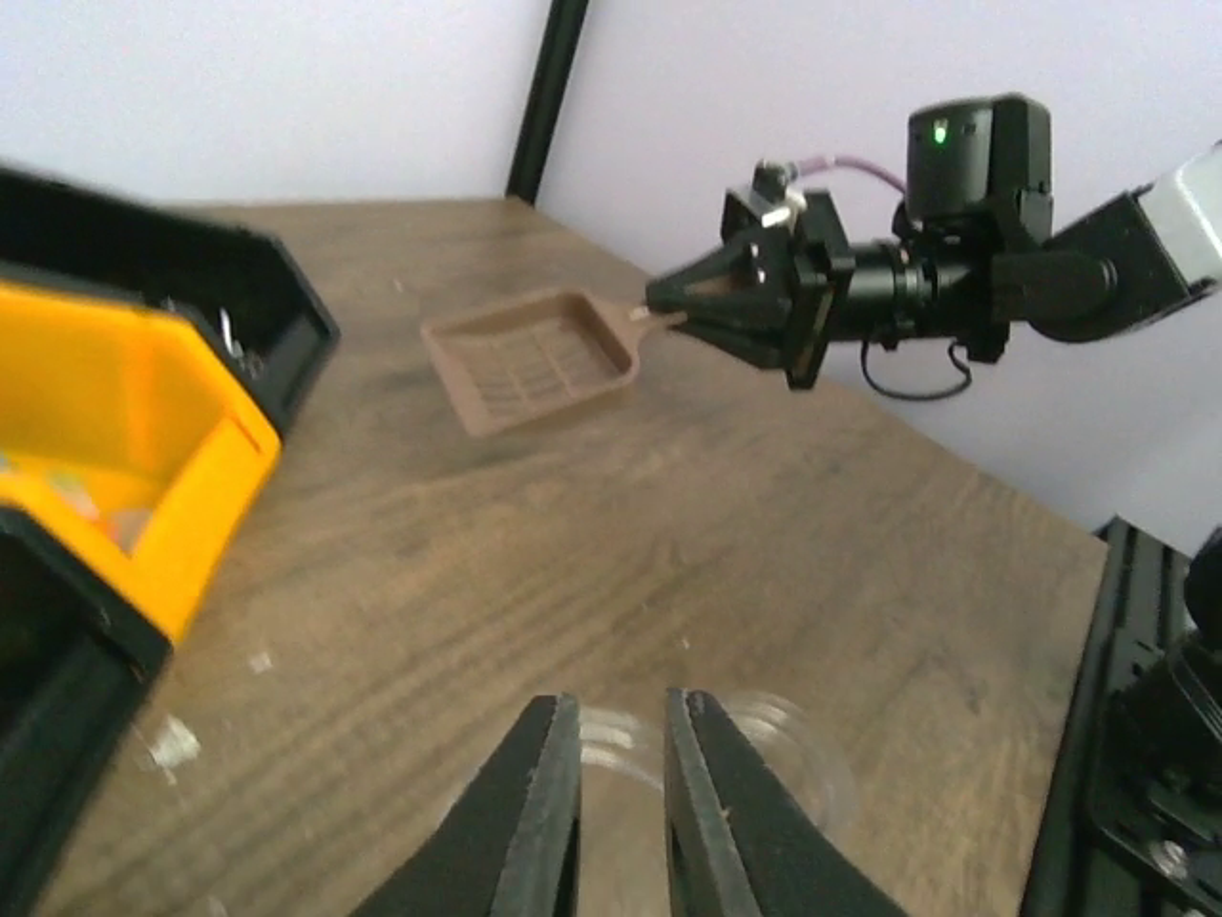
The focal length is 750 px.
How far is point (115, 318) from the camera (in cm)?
29.5
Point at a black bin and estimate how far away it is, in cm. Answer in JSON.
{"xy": [69, 237], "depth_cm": 38.8}
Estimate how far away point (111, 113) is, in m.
0.55
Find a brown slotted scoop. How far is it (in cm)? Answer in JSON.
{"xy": [548, 354], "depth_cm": 41.2}
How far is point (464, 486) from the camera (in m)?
0.41
